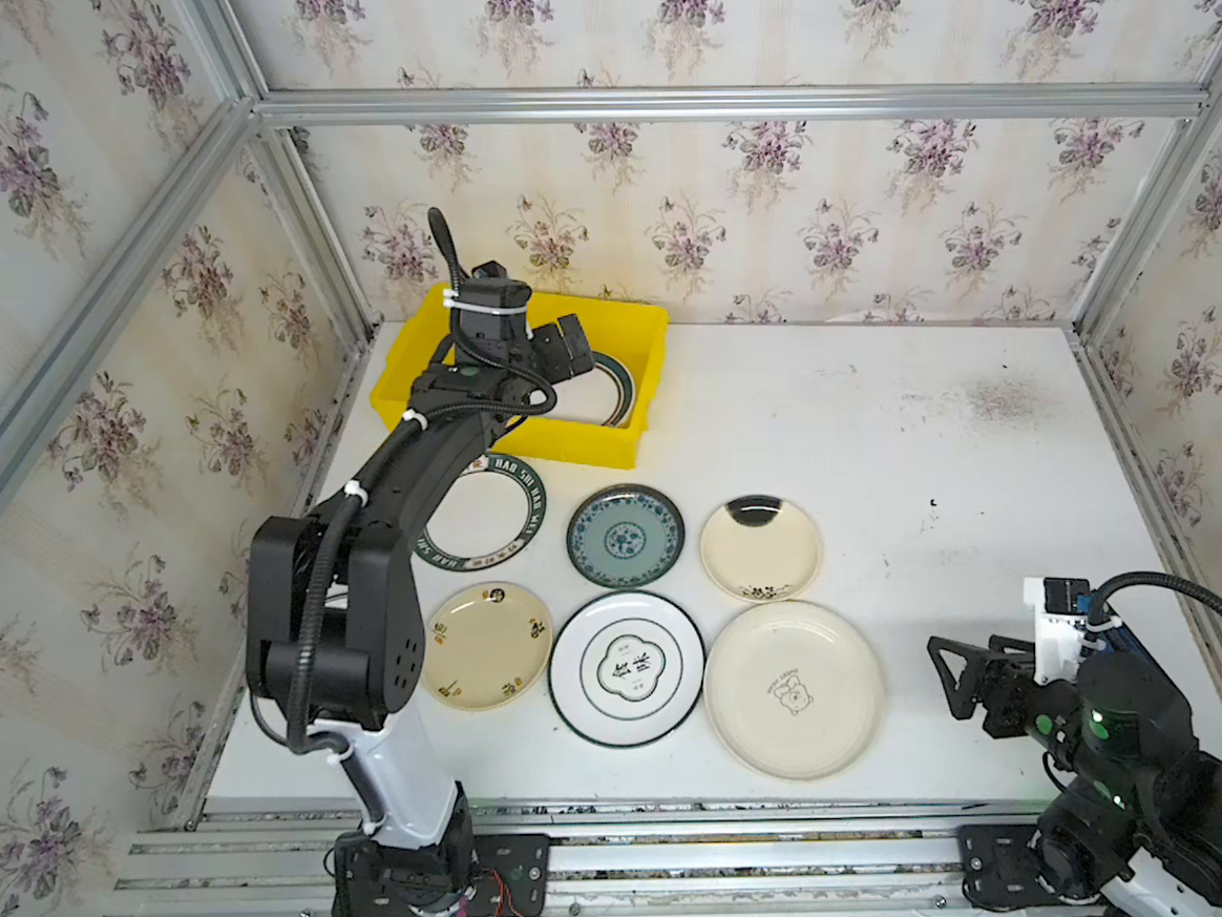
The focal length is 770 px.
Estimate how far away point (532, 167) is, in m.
1.103
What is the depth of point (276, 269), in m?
1.051
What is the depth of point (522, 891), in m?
0.730
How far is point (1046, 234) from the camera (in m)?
1.179
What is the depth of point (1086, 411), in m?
1.151
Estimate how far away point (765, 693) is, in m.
0.857
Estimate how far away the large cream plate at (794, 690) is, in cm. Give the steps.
Actual span ~ 19.4 cm
Edges: (794, 600), (794, 780)
Apparent span = 780 - 600 = 180 px
Distance from the camera = focal length * actual span / apparent span = 770 * 19.4 / 180 = 83.0 cm
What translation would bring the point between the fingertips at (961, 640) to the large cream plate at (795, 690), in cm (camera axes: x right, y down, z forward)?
-15.2, 8.8, 10.2
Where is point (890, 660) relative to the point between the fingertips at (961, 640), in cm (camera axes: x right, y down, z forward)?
-3.9, 6.2, 12.6
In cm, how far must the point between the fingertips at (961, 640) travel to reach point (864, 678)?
14.9
